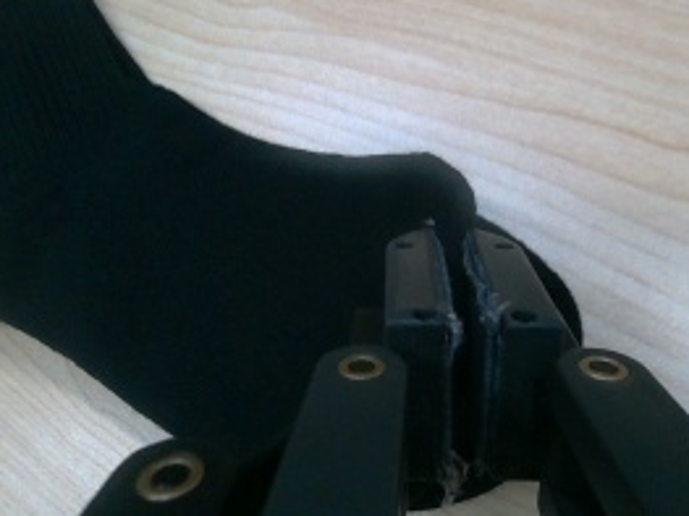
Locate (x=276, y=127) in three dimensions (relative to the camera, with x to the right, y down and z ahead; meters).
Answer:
(-0.022, -0.043, 0.188)

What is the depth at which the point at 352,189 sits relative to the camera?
0.167 m

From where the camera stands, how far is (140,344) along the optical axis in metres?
0.166

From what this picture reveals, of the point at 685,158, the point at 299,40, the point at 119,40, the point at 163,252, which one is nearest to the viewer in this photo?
the point at 685,158

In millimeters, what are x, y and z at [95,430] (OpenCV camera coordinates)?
(-67, 47, 161)

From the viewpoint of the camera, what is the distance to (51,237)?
0.614 feet

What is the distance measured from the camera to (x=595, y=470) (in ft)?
0.196

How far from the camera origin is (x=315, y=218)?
0.167 metres

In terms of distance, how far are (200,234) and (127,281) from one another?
0.083ft

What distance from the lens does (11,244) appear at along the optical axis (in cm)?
18.8

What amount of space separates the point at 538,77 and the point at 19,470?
187 mm

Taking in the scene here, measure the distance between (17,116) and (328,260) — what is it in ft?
0.425

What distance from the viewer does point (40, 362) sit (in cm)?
17.4

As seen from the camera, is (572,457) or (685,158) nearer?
(572,457)

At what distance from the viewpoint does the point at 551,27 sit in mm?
178

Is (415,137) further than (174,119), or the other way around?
(174,119)

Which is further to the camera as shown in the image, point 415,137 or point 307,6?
point 307,6

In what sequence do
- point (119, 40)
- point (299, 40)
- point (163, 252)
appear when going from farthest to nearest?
1. point (119, 40)
2. point (299, 40)
3. point (163, 252)

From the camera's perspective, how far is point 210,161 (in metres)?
0.185

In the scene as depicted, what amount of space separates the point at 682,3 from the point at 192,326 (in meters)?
0.180

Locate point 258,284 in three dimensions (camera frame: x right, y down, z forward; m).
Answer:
(-0.024, 0.007, 0.165)
